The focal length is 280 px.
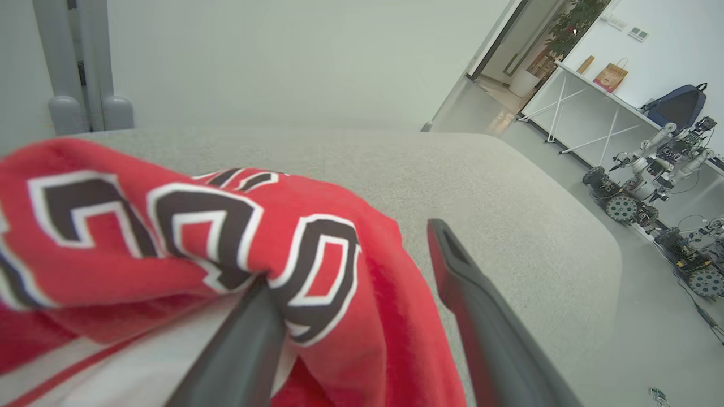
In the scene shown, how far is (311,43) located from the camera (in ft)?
1.975

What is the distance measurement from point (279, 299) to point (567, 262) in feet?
1.694

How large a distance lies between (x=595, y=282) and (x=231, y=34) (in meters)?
0.765

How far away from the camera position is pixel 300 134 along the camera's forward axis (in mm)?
392

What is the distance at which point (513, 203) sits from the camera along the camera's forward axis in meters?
0.519

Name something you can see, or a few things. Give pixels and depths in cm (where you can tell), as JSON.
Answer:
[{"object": "jersey", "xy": [169, 237]}, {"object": "seat", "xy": [509, 187], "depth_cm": 57.0}]

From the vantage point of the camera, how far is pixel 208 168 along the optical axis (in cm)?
27.3

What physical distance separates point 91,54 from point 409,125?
88.7cm

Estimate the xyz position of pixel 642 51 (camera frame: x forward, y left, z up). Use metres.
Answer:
(2.708, -2.984, 1.821)

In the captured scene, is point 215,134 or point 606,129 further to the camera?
point 606,129

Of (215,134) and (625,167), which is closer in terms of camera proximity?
(215,134)

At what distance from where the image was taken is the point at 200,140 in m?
0.312

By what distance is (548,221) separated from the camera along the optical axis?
0.528 meters

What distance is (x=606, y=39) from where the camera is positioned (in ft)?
9.664

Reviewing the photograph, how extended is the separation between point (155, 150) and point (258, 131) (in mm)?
126

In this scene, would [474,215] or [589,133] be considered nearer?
[474,215]

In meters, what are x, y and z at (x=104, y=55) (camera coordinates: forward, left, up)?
(0.419, 0.407, 0.268)

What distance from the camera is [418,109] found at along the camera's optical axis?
1004mm
